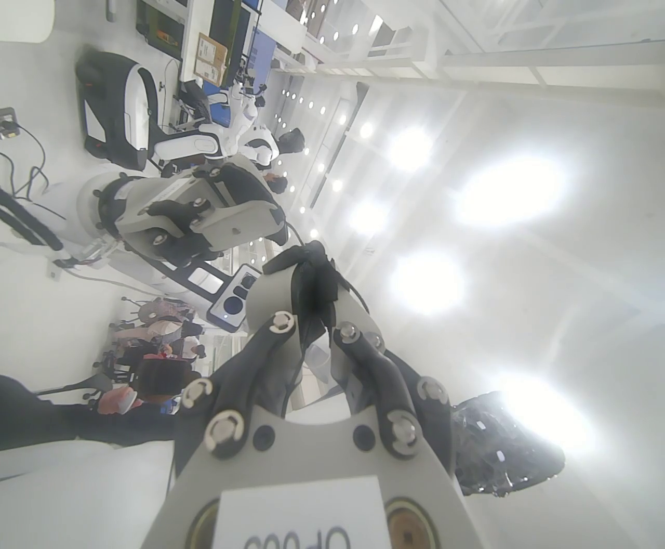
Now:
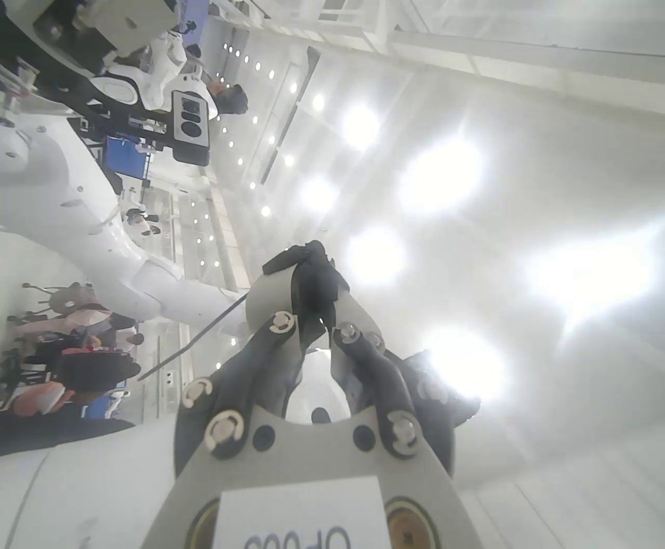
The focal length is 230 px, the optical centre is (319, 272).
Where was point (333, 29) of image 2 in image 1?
[381, 63]
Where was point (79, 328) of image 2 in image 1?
[157, 336]
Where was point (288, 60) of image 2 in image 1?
[338, 96]
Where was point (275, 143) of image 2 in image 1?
[324, 170]
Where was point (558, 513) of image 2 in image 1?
out of view
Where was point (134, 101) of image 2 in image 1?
[215, 150]
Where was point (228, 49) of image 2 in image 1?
[286, 94]
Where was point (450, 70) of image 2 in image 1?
[509, 84]
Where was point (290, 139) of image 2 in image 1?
[338, 166]
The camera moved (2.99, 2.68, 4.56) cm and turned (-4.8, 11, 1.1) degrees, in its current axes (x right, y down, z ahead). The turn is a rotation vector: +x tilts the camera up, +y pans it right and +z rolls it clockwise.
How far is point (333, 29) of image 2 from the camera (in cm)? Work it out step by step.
Same point in image 1: (381, 63)
Lens distortion: small
Without the rotation = (381, 63) rotated by (4.8, -11, -1.1) degrees = (334, 32)
Shift in y = 32 - 29 = 3 px, too small to triangulate
Estimated depth ≈ 518.6 cm
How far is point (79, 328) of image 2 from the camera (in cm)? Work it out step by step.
Same point in image 1: (157, 336)
Lens distortion: small
Without the rotation = (157, 336) rotated by (4.8, -11, -1.1) degrees = (86, 329)
Shift in x = 86 - 79 = 7 px, too small to triangulate
Estimated depth ≈ 265.2 cm
